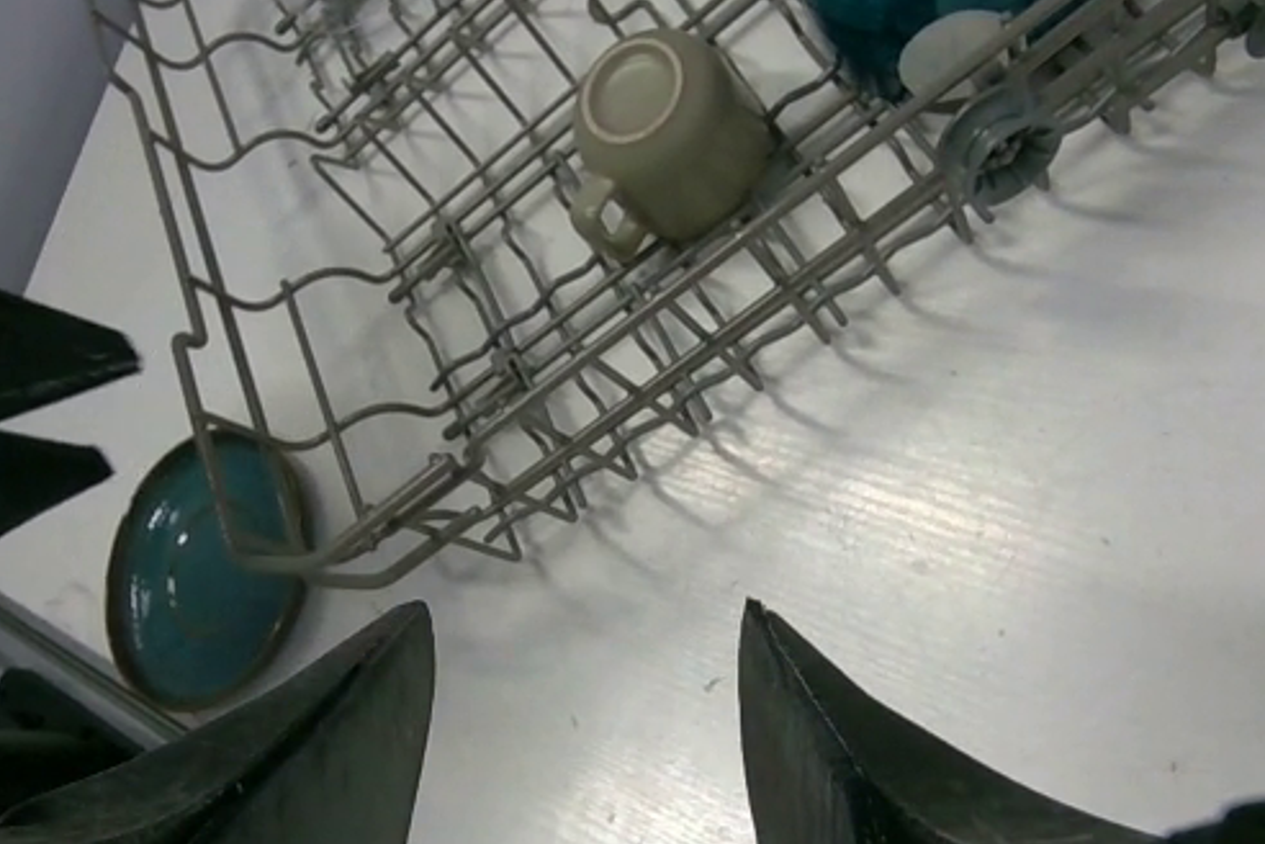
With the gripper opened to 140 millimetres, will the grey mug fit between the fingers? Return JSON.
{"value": true}
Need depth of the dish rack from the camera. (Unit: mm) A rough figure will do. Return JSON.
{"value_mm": 468}
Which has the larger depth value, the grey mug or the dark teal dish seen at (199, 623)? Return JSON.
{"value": "dark teal dish"}
